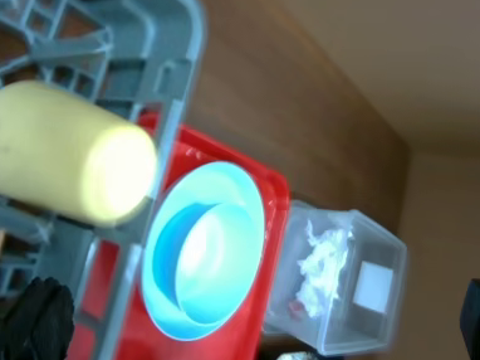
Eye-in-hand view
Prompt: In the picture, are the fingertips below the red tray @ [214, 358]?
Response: No.

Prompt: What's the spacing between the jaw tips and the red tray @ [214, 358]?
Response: That's about 43.2cm.

